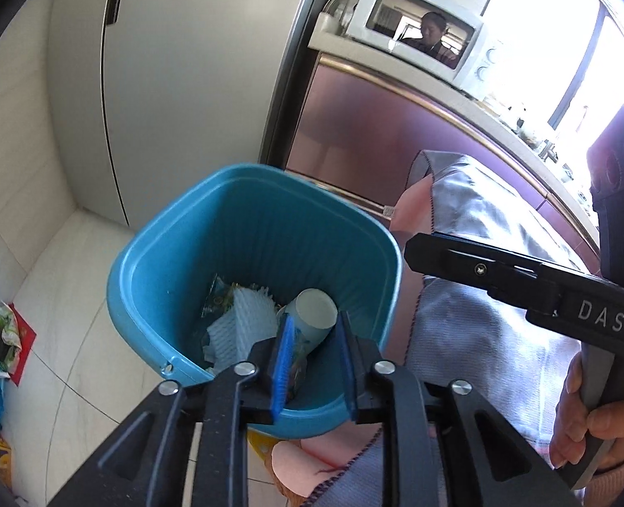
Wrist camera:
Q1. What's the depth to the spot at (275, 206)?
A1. 0.259 m

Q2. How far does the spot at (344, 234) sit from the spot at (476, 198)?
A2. 0.150 m

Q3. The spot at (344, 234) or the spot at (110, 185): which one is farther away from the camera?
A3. The spot at (110, 185)

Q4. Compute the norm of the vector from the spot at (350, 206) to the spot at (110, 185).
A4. 0.891 m

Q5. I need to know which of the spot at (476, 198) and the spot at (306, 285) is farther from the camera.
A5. The spot at (306, 285)

